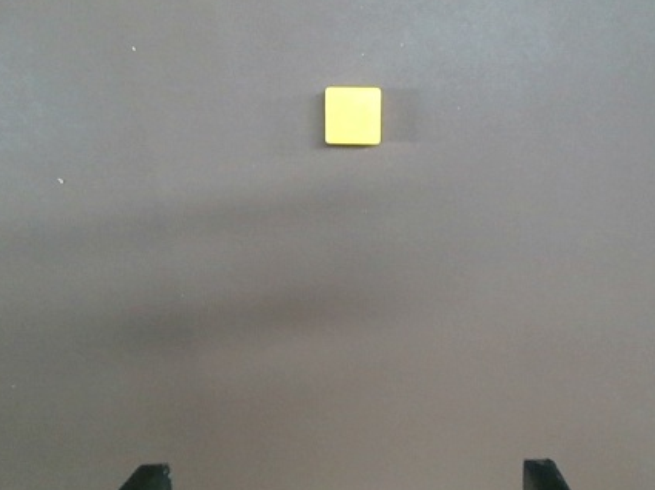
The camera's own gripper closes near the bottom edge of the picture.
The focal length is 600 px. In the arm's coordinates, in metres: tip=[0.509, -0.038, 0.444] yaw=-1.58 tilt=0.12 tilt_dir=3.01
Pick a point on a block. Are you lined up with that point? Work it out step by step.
Block: at (353, 116)
Going straight down, the gripper lands at: (378, 207)
Offset right in the picture ≈ -0.021 m
Offset up in the picture ≈ 0.090 m
Picture right, in the arm's axes = (cos(yaw), sin(yaw)) = (cos(-1.58), sin(-1.58)) = (-0.009, -1.000)
Picture up, in the arm's axes = (-sin(yaw), cos(yaw)) = (1.000, -0.009)
Move = offset right × picture right + offset up × picture up = -0.021 × (-0.009, -1.000) + 0.090 × (1.000, -0.009) = (0.090, 0.020) m
Goal = tip + move = (0.509, -0.038) + (0.090, 0.020) = (0.599, -0.018) m
Distance to move = √(0.090² + 0.020²) = 0.092 m
Lined up (within 0.02 m)? 0.092 ≥ 0.02, so no
